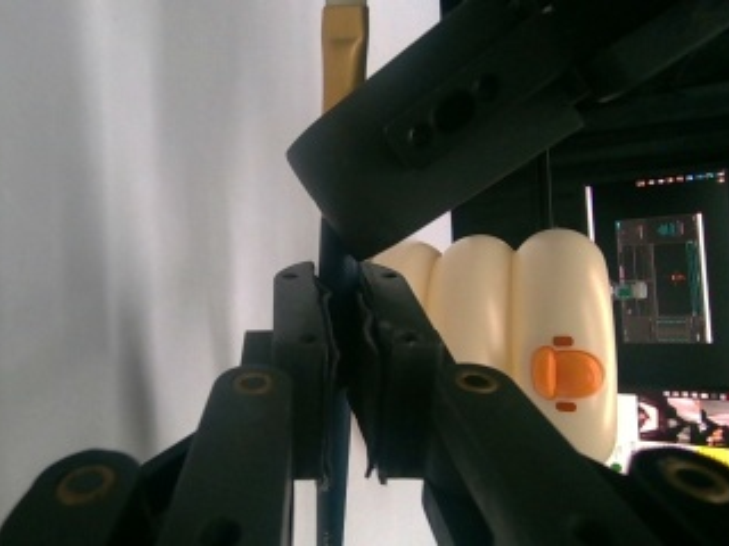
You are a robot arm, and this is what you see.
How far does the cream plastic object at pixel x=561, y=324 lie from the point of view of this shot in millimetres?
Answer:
171 millimeters
